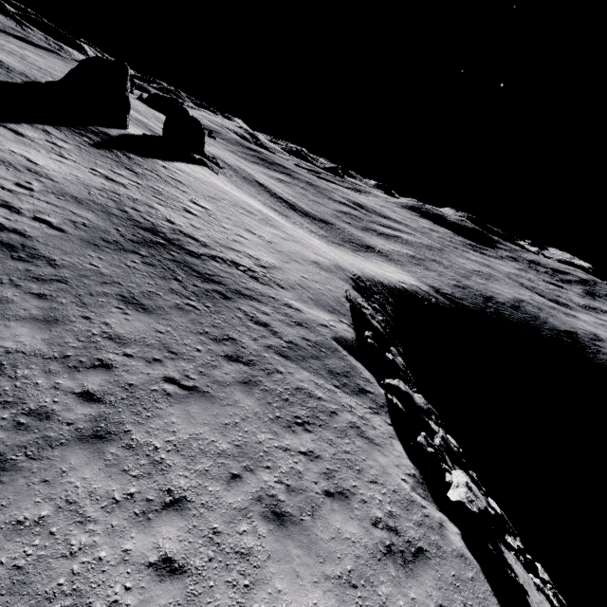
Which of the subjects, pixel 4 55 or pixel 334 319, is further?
pixel 4 55

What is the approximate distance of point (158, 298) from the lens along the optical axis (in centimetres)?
1155

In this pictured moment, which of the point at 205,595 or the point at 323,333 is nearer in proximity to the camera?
the point at 205,595

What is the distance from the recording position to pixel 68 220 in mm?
13211

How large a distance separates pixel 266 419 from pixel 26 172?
17.4 metres

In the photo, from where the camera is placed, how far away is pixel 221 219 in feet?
76.4

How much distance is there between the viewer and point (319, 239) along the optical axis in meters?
62.3

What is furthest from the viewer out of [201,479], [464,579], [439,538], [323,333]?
[323,333]

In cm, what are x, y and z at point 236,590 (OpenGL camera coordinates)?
(-117, -502, -531)

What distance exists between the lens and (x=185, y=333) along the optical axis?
1049 centimetres

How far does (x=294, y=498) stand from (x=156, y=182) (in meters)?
24.2

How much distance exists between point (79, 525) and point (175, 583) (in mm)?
1922

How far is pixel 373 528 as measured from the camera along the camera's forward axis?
7309 mm

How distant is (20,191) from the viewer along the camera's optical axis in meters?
13.5

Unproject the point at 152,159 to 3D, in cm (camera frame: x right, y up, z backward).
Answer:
(-1472, 1398, -2953)

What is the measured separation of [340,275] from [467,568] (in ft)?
77.5

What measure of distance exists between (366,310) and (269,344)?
10.9 meters

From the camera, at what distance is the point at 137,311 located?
34.2 feet

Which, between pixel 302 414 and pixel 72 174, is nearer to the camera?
pixel 302 414

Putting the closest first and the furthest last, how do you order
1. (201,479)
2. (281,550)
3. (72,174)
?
(281,550) < (201,479) < (72,174)

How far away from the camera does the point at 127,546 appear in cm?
521

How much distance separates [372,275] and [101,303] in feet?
121

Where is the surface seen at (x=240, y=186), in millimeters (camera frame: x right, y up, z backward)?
(-11826, 21962, -56906)
